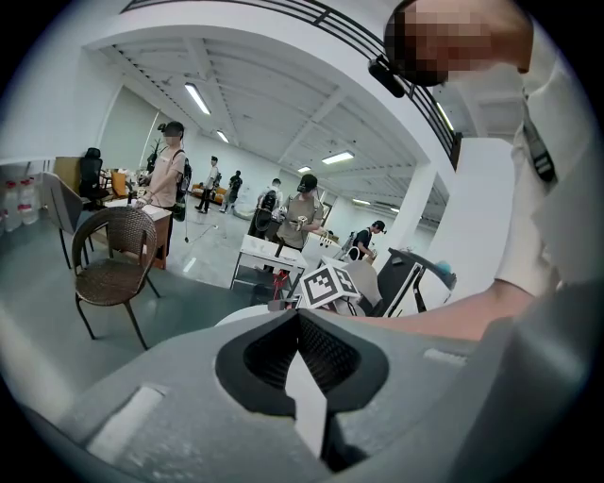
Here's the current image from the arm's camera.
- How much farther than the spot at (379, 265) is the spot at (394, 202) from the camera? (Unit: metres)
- 2.10 meters
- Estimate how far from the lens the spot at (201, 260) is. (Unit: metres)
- 1.96 meters
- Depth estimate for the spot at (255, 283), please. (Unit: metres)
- 1.42 meters
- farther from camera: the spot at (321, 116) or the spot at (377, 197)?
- the spot at (377, 197)
